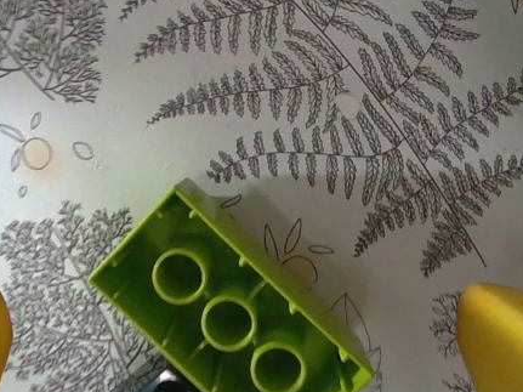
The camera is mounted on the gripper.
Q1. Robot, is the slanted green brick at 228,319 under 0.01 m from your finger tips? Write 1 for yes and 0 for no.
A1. 0

